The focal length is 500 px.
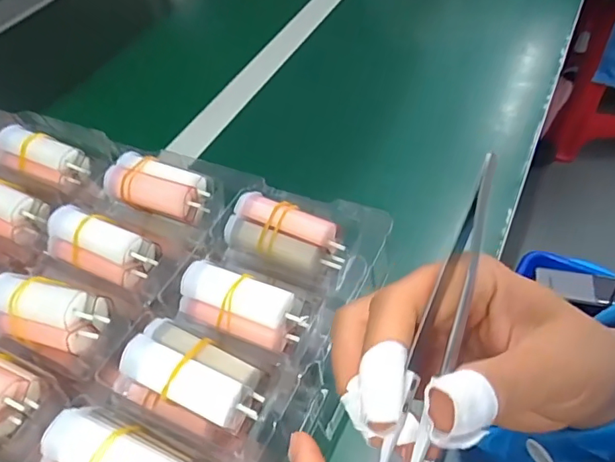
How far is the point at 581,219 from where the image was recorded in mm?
1637

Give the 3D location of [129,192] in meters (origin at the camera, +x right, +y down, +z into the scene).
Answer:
(-0.115, -0.024, 0.322)

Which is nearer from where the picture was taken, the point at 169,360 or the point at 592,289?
the point at 169,360

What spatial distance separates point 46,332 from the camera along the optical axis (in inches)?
9.80

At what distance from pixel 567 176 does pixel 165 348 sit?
1593mm

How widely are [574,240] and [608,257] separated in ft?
0.392

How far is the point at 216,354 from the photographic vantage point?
0.237m

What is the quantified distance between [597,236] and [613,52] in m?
0.571

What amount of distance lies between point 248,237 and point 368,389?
15.4cm

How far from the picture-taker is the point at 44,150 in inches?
13.76

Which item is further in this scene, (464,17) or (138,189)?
(464,17)

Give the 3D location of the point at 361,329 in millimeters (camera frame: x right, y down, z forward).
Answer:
(20, 38, 189)

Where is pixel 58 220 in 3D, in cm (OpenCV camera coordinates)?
(-15.1, -0.6, 29.9)

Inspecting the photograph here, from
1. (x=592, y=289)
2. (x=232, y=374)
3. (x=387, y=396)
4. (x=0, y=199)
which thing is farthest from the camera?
(x=592, y=289)

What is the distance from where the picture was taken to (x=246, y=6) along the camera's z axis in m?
1.322

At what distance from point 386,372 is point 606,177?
5.433 ft

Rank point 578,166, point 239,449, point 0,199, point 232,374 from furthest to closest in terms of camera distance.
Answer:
point 578,166 → point 0,199 → point 239,449 → point 232,374

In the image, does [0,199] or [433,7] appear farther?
[433,7]

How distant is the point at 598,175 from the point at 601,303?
3.513 feet

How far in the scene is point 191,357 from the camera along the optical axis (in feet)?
0.759

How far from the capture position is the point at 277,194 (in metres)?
0.317

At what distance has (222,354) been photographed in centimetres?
23.9

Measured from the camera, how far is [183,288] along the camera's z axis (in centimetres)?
26.9
